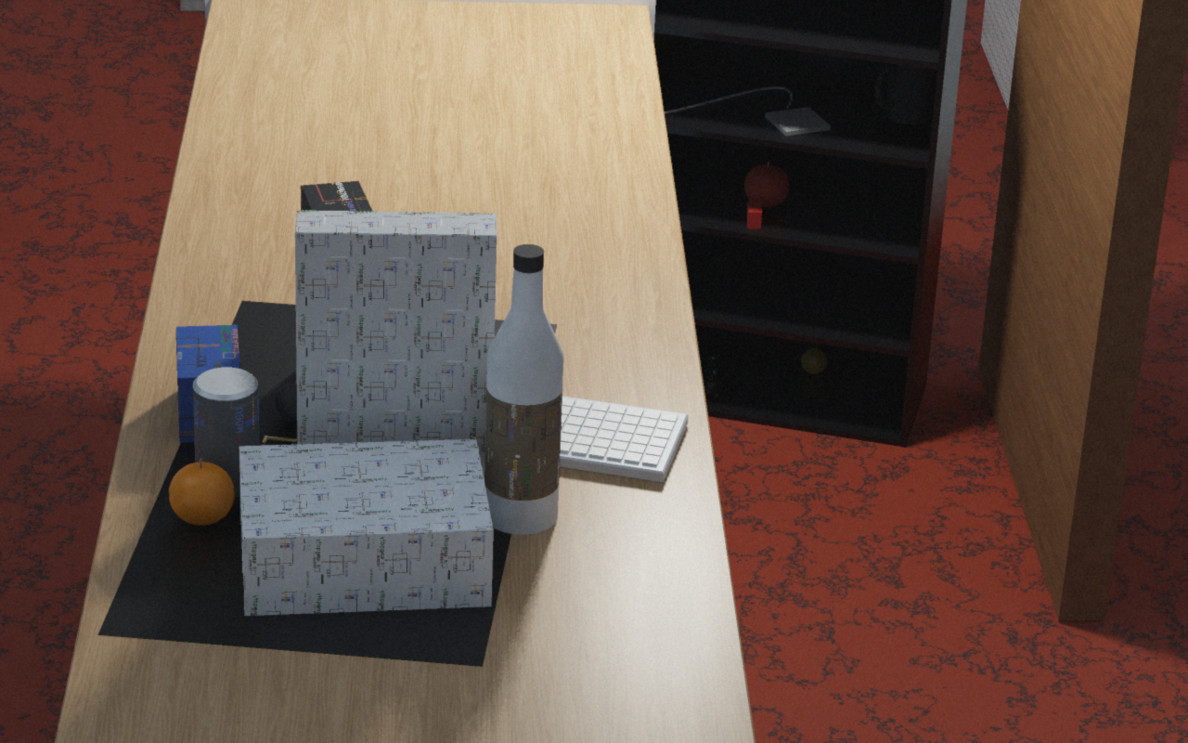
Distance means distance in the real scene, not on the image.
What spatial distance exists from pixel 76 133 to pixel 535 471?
291.3 cm

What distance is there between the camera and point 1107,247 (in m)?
3.952

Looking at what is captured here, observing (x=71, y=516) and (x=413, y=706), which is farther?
(x=71, y=516)

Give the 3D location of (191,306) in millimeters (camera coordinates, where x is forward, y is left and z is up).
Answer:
(3355, 464, 74)

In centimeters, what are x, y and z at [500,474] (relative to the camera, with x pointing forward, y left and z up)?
(291.8, 9.4, -10.3)

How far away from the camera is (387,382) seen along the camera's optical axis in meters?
2.936

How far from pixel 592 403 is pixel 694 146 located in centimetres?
165.8

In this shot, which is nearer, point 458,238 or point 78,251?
point 458,238

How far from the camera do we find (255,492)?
282.7 cm

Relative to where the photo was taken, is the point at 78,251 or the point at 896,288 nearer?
the point at 896,288

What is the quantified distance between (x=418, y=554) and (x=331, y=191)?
51.1cm

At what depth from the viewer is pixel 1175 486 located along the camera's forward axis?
4.591 m

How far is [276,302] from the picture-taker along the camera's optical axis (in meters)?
3.373

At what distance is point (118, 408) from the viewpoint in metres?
4.682

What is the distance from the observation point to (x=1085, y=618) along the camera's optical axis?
4.231 metres

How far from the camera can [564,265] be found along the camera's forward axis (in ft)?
11.435

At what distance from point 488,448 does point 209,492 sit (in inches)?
11.10
